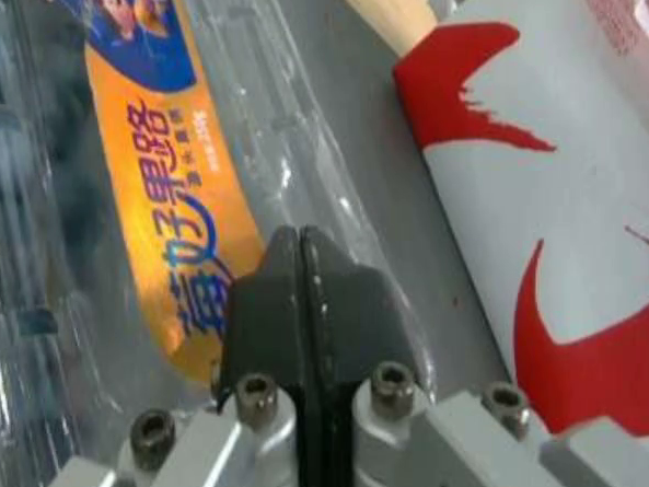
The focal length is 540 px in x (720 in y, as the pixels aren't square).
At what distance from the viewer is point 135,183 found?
132 millimetres

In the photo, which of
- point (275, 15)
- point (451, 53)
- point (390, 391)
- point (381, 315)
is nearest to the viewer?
point (390, 391)

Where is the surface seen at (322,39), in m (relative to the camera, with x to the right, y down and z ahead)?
(-0.002, -0.101, 0.350)

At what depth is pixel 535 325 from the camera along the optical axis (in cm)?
38.3

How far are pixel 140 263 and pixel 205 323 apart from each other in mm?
20

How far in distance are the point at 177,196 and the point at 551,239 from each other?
1.012 ft

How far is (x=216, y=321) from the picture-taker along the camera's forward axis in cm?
13.8

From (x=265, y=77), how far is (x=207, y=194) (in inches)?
4.90

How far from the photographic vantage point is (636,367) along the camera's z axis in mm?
348

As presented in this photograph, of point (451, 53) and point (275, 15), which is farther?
point (451, 53)

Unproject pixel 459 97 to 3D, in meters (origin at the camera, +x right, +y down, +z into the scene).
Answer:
(0.104, -0.087, 0.434)

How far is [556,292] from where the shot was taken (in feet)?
1.233

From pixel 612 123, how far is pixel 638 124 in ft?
0.046

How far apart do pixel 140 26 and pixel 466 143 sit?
322mm

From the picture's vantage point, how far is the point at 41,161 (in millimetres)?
128

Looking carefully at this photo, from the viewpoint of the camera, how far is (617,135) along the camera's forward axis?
360mm

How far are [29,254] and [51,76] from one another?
40 mm

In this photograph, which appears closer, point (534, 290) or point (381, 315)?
point (381, 315)

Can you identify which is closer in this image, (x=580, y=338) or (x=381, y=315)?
(x=381, y=315)

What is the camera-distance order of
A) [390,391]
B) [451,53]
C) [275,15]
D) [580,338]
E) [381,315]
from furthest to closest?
[451,53] > [580,338] > [275,15] > [381,315] > [390,391]

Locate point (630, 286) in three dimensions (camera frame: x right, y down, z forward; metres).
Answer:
(0.186, 0.019, 0.352)

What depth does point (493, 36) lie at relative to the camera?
42.3cm

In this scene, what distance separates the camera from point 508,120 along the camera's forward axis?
406 millimetres
